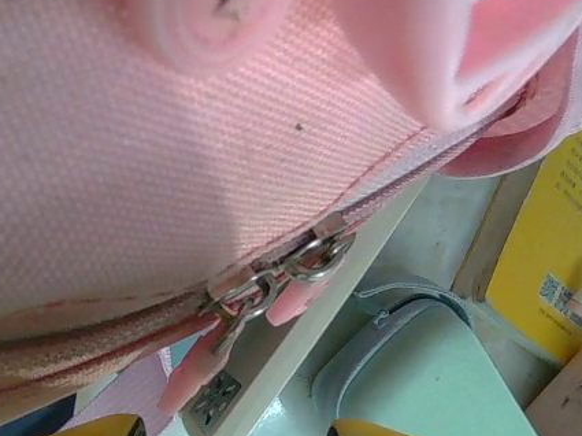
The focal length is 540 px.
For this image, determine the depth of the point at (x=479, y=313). 29 centimetres
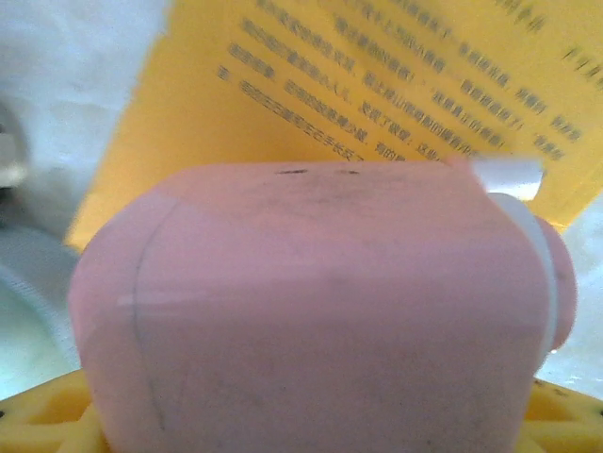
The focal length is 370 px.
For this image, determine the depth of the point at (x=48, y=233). 14 centimetres
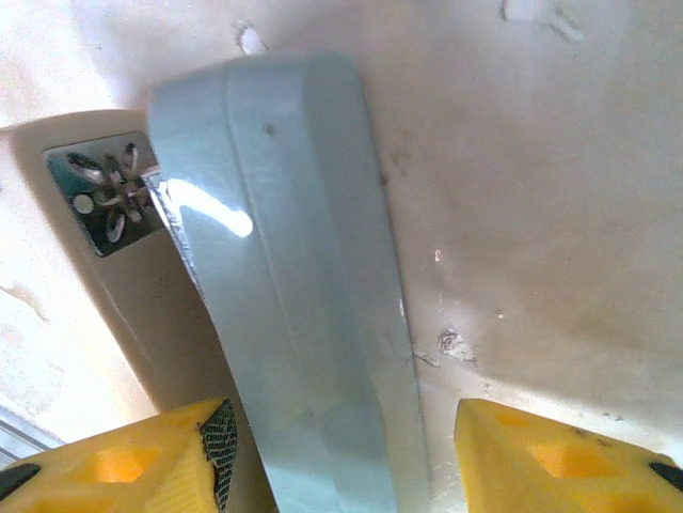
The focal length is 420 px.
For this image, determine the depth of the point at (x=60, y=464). 7 centimetres
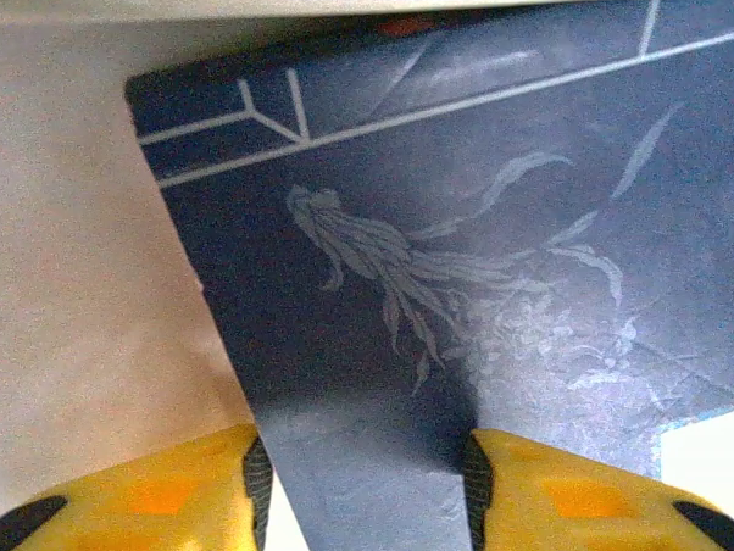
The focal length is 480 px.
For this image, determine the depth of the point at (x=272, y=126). 6 centimetres
